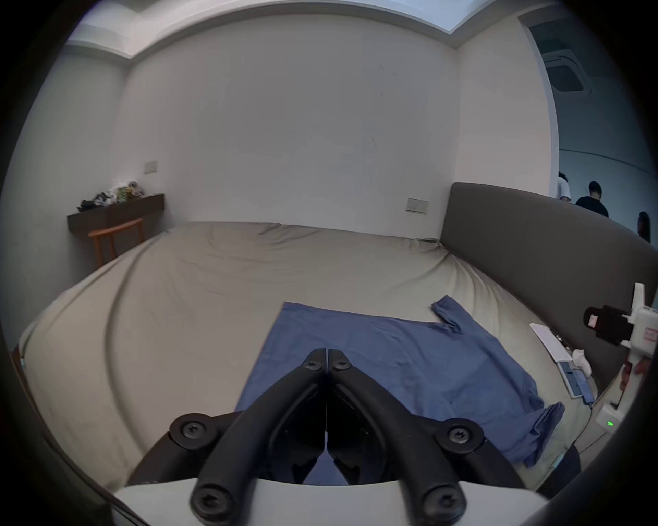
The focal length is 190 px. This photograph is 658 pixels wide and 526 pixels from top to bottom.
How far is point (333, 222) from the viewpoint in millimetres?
1334

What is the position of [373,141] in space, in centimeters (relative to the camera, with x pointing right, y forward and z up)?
(29.2, 112.1, 81.8)

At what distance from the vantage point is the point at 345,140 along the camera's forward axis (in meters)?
1.11

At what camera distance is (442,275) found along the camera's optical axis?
31.75 inches

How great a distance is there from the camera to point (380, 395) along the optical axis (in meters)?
0.06

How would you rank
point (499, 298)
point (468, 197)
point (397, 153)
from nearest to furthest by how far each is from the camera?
point (499, 298) → point (468, 197) → point (397, 153)

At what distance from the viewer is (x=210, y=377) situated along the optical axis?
0.27 meters

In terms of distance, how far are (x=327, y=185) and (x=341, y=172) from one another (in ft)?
0.43

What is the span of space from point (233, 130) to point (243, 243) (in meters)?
0.86

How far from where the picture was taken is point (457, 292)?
65.8 centimetres

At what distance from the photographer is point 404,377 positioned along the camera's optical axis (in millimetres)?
325

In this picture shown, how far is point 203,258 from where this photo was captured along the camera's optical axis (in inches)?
27.49

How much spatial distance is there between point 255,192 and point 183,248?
25.63 inches

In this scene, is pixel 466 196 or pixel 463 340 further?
pixel 466 196

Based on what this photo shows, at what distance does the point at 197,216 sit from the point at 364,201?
1263mm

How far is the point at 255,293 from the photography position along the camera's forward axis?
536mm

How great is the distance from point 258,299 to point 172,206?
1.39 meters

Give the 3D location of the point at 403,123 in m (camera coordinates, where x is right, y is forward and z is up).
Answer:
(0.518, 1.063, 0.976)

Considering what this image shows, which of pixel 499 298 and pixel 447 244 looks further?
pixel 447 244

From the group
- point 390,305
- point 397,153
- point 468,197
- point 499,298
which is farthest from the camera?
point 397,153

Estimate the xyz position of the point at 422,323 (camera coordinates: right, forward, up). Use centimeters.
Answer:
(25.8, 48.3, -16.4)

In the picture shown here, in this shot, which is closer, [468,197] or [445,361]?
[445,361]

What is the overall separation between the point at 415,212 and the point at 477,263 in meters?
0.59
